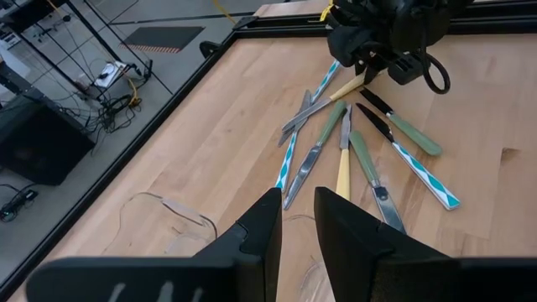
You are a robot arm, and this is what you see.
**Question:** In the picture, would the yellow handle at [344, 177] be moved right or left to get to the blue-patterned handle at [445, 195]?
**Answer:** Right.

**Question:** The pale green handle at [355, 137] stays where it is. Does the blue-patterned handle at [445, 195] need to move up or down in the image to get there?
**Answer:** Up.

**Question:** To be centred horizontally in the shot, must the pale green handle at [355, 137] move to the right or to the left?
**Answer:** Left.

